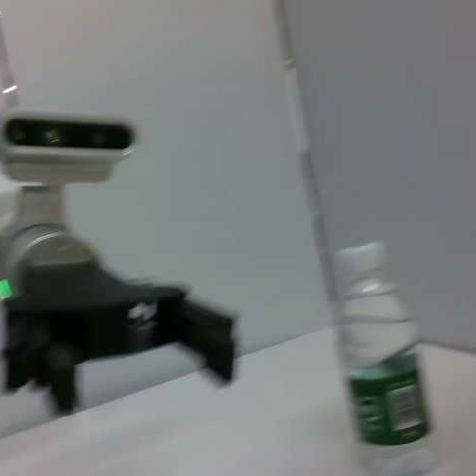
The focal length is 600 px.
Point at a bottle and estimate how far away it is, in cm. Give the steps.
Pixel: (377, 331)
Edge pixels: (344, 367), (418, 355)
Size in the image = √((418 - 344)² + (367 - 355)²) = 75 px
True size ≈ 5.5 cm
Depth = focal length × true size / size in the image = 600 × 5.5 / 75 = 44.0 cm
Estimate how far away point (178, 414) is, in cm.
71.1
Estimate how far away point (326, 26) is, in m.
0.796
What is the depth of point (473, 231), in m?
0.648
